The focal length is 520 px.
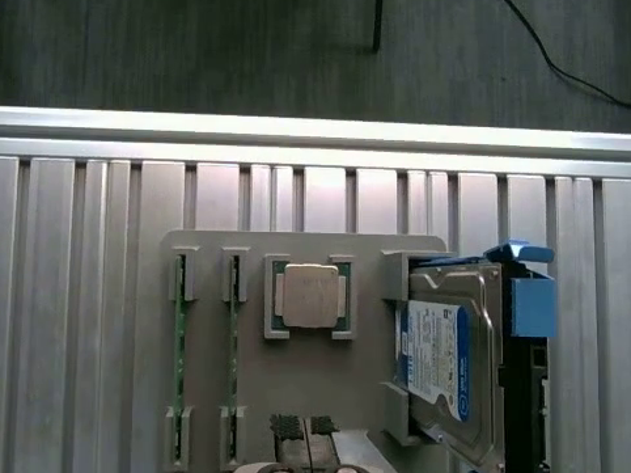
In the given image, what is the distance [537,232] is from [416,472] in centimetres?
20.3

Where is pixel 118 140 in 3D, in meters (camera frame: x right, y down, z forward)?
(-0.145, -0.070, 0.370)

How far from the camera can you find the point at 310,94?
127.6 cm

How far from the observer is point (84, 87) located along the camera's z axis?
1.181 metres

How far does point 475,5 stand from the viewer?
1.382 meters

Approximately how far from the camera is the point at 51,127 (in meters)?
0.359

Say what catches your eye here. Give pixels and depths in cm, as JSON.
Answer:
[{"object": "grey holder", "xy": [364, 378], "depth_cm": 37.4}]

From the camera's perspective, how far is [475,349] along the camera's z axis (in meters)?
0.256

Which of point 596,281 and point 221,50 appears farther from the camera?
point 221,50

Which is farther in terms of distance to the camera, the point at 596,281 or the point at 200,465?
the point at 596,281

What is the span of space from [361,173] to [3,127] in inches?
10.39

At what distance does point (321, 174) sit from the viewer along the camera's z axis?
389 mm

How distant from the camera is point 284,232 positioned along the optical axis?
1.229 ft

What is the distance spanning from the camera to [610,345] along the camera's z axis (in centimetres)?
41.5

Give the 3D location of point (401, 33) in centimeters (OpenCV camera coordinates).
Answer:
(21.7, -52.0, 133.6)

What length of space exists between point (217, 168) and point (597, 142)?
0.998 ft

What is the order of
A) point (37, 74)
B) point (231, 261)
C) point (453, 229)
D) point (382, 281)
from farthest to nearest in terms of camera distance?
point (37, 74) → point (453, 229) → point (382, 281) → point (231, 261)

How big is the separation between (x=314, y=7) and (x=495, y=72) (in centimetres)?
49.8
